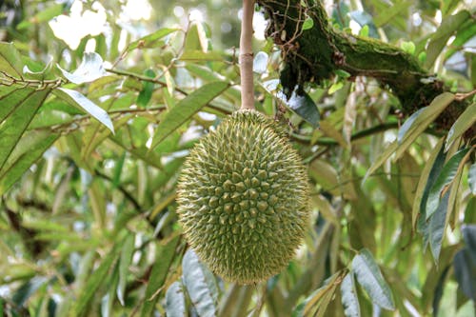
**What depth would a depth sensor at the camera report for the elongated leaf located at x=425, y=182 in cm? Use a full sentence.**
Relative to the camera, the elongated leaf located at x=425, y=182 sits at a depth of 120 centimeters.

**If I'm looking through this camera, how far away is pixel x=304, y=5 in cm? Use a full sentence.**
In this image, the depth of pixel x=304, y=5 is roughly 116 centimeters.

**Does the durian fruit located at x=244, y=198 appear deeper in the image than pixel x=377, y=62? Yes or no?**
no

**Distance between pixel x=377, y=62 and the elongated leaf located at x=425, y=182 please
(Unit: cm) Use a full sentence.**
A straight line from pixel x=377, y=62 to the elongated leaf located at x=425, y=182 would be 20 centimeters long.

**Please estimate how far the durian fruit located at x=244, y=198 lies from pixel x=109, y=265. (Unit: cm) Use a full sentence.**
The 3D distance between the durian fruit located at x=244, y=198 and pixel x=109, y=265 comes to 53 centimeters.

